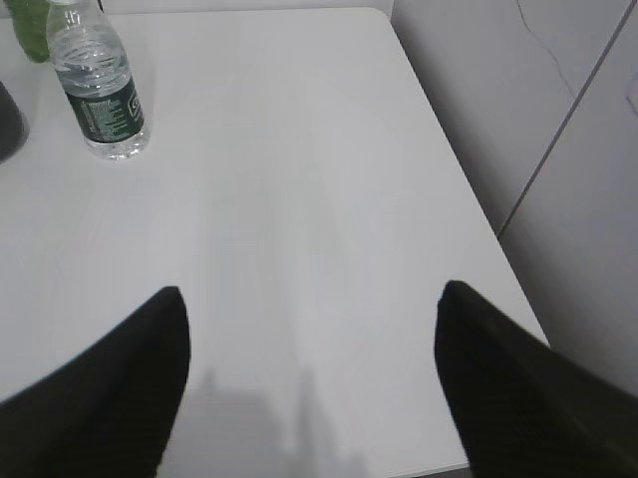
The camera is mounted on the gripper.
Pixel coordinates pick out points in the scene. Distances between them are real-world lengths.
Q1. Give me the direct distance from pixel x=366, y=383 to pixel x=224, y=71.
A1. Around 380 millimeters

Q2. Give me the direct distance from pixel x=618, y=219 to pixel x=175, y=281.
A2. Around 335 millimeters

Q3. Give me the direct distance from pixel x=213, y=399 to pixel x=185, y=443.
A3. Around 31 millimeters

Q4. Please tell me the depth of pixel x=224, y=71 as seen from the camera.
A4. Around 556 millimeters

Q5. Looking at this photo, would you say pixel x=213, y=399 is nearer to the camera than pixel x=175, y=281? Answer yes or no.
A5. Yes

